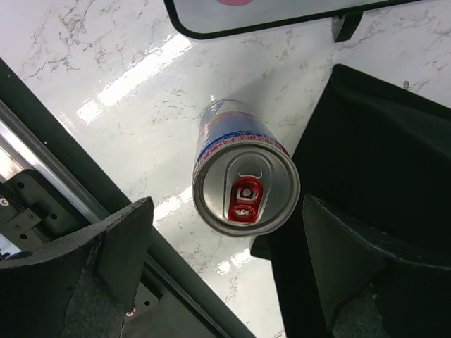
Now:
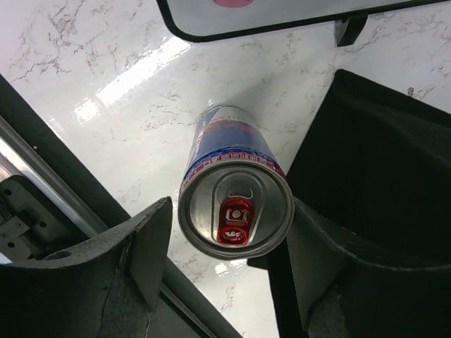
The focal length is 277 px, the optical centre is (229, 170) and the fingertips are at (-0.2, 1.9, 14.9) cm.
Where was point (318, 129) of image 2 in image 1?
[318, 122]
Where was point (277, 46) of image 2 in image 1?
[277, 43]
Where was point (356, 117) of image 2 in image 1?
[353, 108]
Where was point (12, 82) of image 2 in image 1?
[24, 80]
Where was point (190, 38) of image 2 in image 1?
[194, 35]
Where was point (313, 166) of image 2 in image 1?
[313, 158]
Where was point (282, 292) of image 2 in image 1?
[286, 281]
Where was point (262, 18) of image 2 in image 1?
[263, 15]
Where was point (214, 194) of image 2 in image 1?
[227, 173]
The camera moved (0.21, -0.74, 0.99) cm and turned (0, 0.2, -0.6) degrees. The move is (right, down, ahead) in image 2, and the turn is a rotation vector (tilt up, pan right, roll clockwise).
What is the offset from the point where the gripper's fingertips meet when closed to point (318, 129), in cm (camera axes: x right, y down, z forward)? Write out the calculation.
Same point in image 1: (318, 122)
Lens distortion: small
With the camera's turn undone = (318, 122) rotated by (0, -0.2, 0.6) degrees = (317, 123)
Disparity in y = 123 - 129 = -6 px, too small to triangulate
Estimated depth ≈ 24.4 cm
Right of the camera = (x - centre x) * depth / focal length = (318 - 229) * 24.4 / 277 = 7.8 cm
Down from the camera = (y - centre y) * depth / focal length = (129 - 170) * 24.4 / 277 = -3.6 cm
Offset = (right, down, depth) - fingertips = (7.8, -3.6, 24.4) - (-0.2, 1.9, 14.9) = (8.0, -5.5, 9.5) cm
Between the fingers? no
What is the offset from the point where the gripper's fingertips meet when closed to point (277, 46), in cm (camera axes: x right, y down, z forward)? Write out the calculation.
Same point in image 1: (277, 43)
Lens distortion: small
With the camera's turn undone = (277, 43) rotated by (0, -0.2, 0.6) degrees = (277, 44)
Disparity in y = 44 - 46 = -2 px, too small to triangulate
Estimated depth ≈ 22.2 cm
Right of the camera = (x - centre x) * depth / focal length = (277 - 229) * 22.2 / 277 = 3.8 cm
Down from the camera = (y - centre y) * depth / focal length = (46 - 170) * 22.2 / 277 = -9.9 cm
Offset = (right, down, depth) - fingertips = (3.8, -9.9, 22.2) - (-0.2, 1.9, 14.9) = (4.0, -11.8, 7.3) cm
Between the fingers? no
